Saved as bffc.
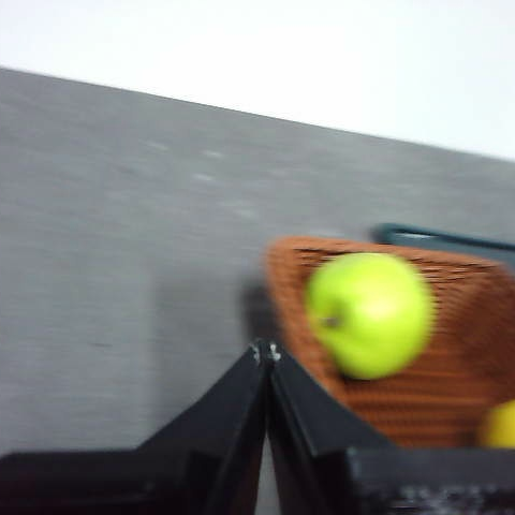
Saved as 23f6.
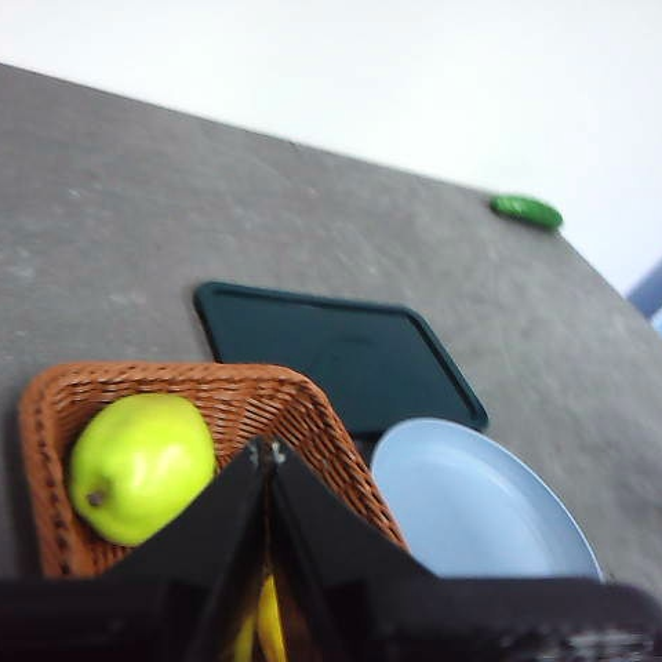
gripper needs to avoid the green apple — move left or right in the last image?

right

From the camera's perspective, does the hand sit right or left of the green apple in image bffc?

left

